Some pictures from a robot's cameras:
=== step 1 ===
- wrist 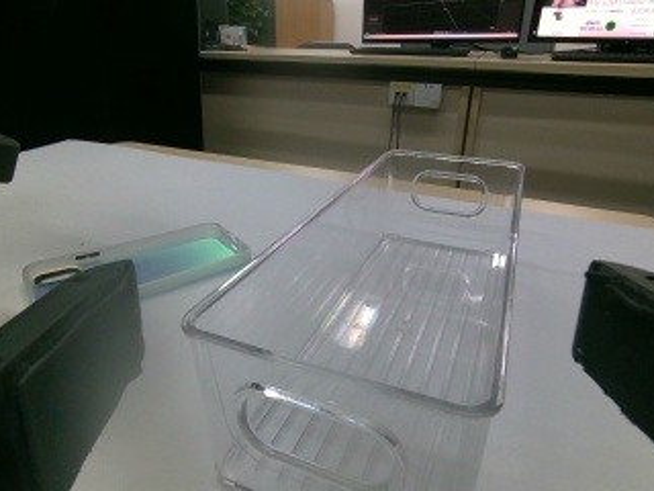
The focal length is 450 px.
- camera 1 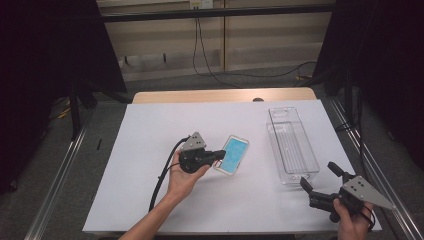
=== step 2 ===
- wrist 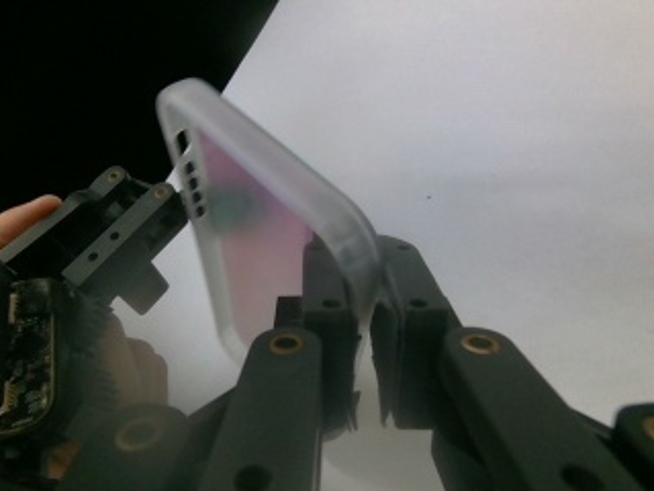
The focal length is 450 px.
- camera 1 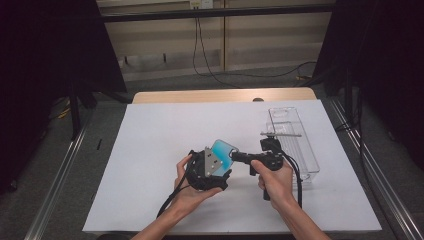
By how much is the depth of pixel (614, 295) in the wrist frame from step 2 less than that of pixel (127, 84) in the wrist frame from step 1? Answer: 1069 mm.
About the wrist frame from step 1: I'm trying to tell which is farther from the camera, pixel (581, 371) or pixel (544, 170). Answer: Pixel (544, 170).
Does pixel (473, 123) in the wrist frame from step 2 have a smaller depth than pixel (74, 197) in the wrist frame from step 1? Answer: Yep.
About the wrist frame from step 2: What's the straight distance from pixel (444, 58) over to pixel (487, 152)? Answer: 95 mm.
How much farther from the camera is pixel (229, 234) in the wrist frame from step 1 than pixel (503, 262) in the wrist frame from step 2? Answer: 161 mm.
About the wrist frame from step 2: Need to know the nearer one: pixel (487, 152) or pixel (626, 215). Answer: Pixel (626, 215).
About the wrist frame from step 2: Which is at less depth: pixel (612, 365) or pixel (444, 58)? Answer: Pixel (612, 365).
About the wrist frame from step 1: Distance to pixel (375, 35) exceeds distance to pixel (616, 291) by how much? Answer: 1715 mm.
